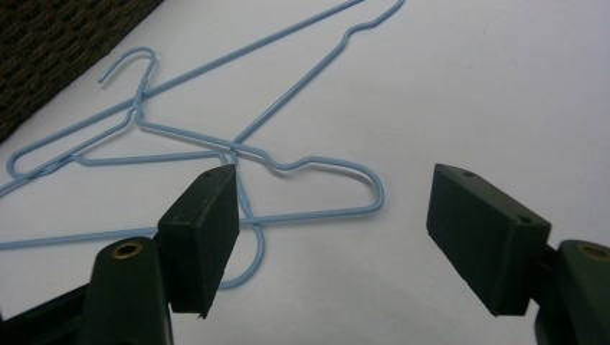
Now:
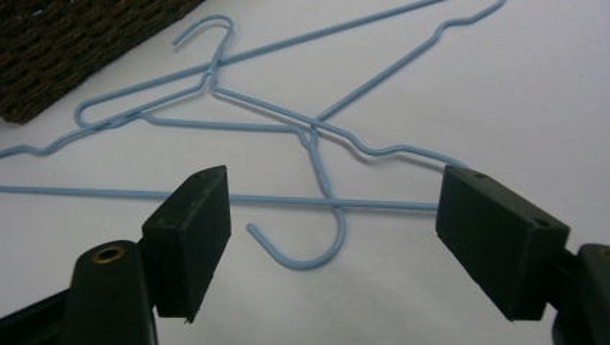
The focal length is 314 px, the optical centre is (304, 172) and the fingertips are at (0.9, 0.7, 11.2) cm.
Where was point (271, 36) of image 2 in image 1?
[192, 62]
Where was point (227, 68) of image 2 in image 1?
[152, 100]
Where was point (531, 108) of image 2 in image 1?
[430, 104]
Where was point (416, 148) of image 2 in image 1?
[323, 158]
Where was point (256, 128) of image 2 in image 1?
[182, 157]
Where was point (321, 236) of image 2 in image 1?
[243, 254]
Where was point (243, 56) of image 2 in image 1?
[167, 86]
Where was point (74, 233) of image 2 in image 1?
[14, 286]
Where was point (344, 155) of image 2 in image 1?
[262, 173]
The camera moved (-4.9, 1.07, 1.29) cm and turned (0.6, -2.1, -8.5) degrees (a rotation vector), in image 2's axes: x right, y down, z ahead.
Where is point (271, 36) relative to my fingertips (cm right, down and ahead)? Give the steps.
Match in image 1: (192, 62)
Lens distortion: small
With the camera's turn undone = (192, 62) rotated by (-0.6, 2.1, 8.5) degrees = (222, 53)
Shift in x = 222 - 271 = -49 px
Pixels from centre = 222 - 304 = -82 px
Depth = (focal length * move right - pixels from centre * move ahead) / shift = (314 * (-4.9) - (-82) * 1.29) / (-49) = (-1538.6 - (-105.78)) / (-49) = -1432.82 / (-49) = 29.2 cm
Right of the camera = (x - centre x) * depth / focal length = (271 - 304) * 29.2 / 314 = -3.1 cm
Down from the camera = (y - centre y) * depth / focal length = (36 - 172) * 29.2 / 314 = -12.6 cm
Offset = (right, down, depth) - fingertips = (-3.1, -12.6, 29.2) - (0.9, 0.7, 11.2) = (-4.0, -13.3, 18.0) cm
Between the fingers? no
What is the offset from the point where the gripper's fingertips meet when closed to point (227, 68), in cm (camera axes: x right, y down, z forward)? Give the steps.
Match in image 1: (152, 100)
Lens distortion: small
With the camera's turn undone = (152, 100) rotated by (-0.6, 2.1, 8.5) degrees = (178, 84)
Shift in x = 178 - 227 = -49 px
Pixels from centre = 178 - 304 = -126 px
Depth = (focal length * move right - pixels from centre * move ahead) / shift = (314 * (-4.9) - (-126) * 1.29) / (-49) = (-1538.6 - (-162.54)) / (-49) = -1376.06 / (-49) = 28.1 cm
Right of the camera = (x - centre x) * depth / focal length = (227 - 304) * 28.1 / 314 = -6.9 cm
Down from the camera = (y - centre y) * depth / focal length = (68 - 172) * 28.1 / 314 = -9.3 cm
Offset = (right, down, depth) - fingertips = (-6.9, -9.3, 28.1) - (0.9, 0.7, 11.2) = (-7.8, -10.0, 16.9) cm
Between the fingers? no
